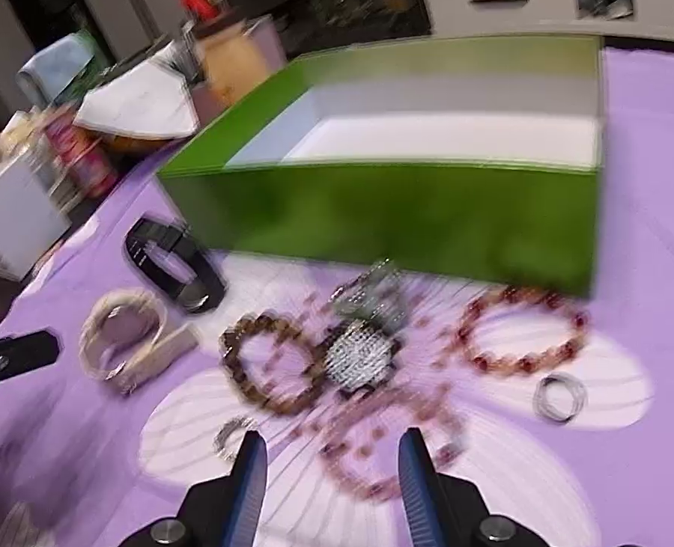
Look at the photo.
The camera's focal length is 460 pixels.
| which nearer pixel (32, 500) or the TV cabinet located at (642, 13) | pixel (32, 500) |
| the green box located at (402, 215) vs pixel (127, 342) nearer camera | the green box located at (402, 215) |
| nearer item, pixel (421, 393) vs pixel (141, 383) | pixel (421, 393) |
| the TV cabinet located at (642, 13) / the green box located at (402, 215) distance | 180 centimeters |
